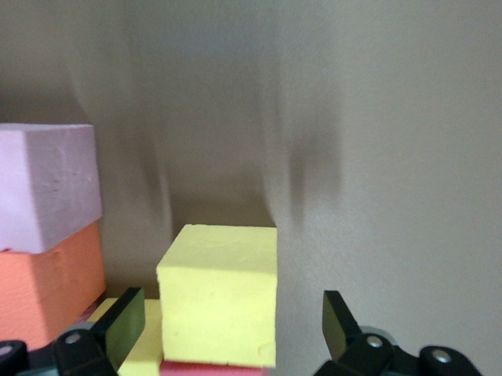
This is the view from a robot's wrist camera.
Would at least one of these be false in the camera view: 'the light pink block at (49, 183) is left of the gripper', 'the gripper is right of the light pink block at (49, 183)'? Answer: no
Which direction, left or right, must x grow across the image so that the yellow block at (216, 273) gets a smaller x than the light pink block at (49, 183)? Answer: left
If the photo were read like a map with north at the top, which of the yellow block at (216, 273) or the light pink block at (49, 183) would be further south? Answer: the yellow block
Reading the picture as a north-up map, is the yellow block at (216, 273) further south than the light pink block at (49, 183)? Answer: yes
